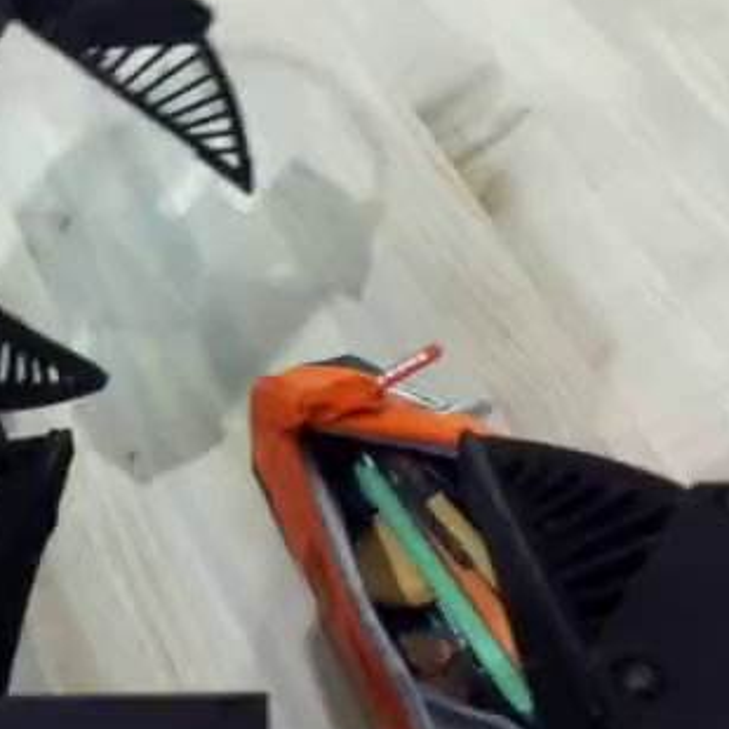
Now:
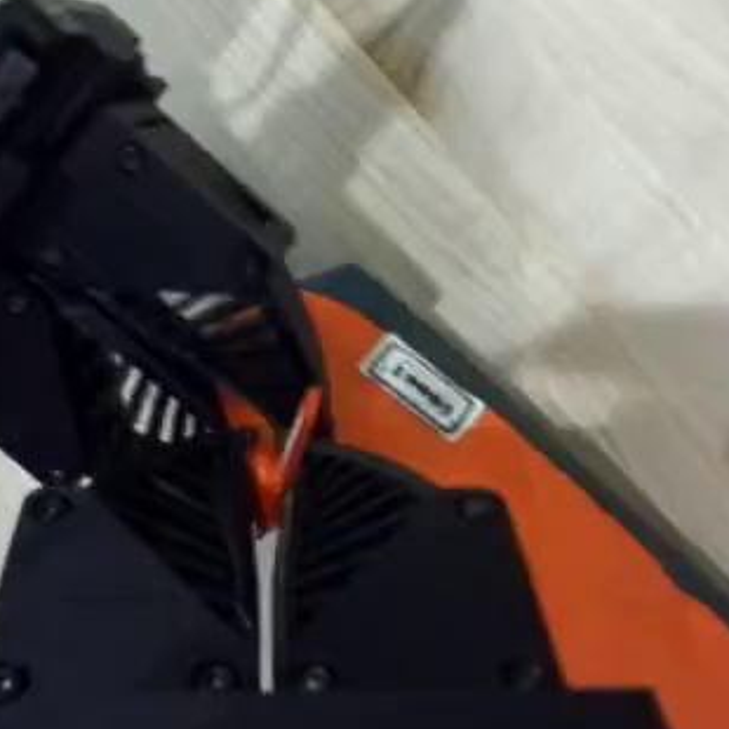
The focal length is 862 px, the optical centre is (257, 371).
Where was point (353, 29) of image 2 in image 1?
[448, 150]
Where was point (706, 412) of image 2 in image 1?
[682, 461]
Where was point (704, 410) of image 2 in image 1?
[680, 459]
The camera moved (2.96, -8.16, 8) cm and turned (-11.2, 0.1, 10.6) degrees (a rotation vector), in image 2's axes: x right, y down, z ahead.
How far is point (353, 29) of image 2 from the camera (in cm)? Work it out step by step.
Same point in image 1: (448, 150)
Lens distortion: small
Corrected for the turn = (448, 150) rotated by (11.2, -0.1, -10.6) degrees = (398, -76)
Disparity in y = -76 - 29 = -105 px
Pixels from centre = -76 - 371 = -447 px
Depth = (focal length × move down - pixels from centre × move ahead) / disparity = (862 × (-8.16) - (-447) × 8) / (-105) = (-7033.92 - (-3576)) / (-105) = -3457.92 / (-105) = 32.9 cm
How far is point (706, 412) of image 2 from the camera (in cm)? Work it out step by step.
Same point in image 1: (682, 461)
Lens distortion: small
Corrected for the turn = (682, 461) rotated by (11.2, -0.1, -10.6) degrees = (677, 213)
Disparity in y = 213 - 412 = -199 px
Pixels from centre = 213 - 371 = -158 px
Depth = (focal length × move down - pixels from centre × move ahead) / disparity = (862 × (-8.16) - (-158) × 8) / (-199) = (-7033.92 - (-1264)) / (-199) = -5769.92 / (-199) = 29.0 cm
